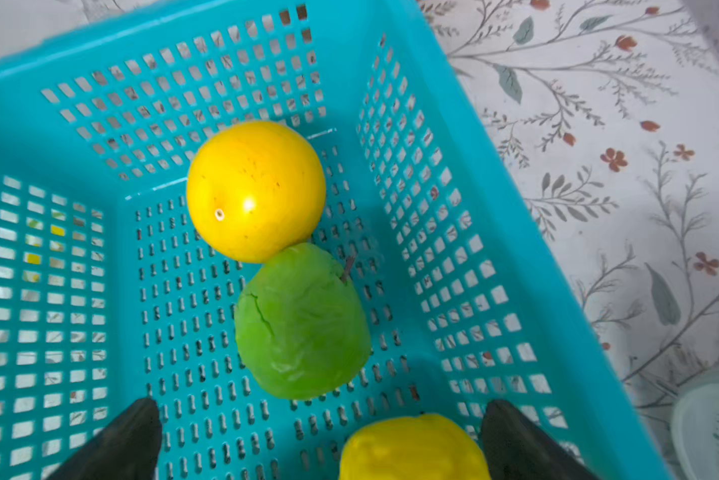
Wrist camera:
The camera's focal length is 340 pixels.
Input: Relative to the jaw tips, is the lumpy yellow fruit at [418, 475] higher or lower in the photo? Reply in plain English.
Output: The lumpy yellow fruit at [418, 475] is lower in the photo.
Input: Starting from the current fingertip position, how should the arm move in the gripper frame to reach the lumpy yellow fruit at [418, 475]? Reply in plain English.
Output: Looks like 0.040 meters to the right, 0.061 meters down and 0.020 meters forward.
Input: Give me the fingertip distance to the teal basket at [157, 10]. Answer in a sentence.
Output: The fingertips are 0.213 meters from the teal basket at [157, 10].
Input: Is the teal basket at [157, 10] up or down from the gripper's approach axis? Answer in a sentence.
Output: To aim directly at the teal basket at [157, 10], the end effector must shift, in its own frame, up.
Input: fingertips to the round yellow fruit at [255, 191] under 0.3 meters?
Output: yes
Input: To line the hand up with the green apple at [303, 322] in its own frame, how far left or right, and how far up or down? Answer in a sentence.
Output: In gripper coordinates, pointing the fingers straight at the green apple at [303, 322] calls for a shift of 0.011 meters to the left and 0.029 meters down.
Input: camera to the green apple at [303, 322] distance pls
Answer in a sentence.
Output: It's 0.173 meters away.
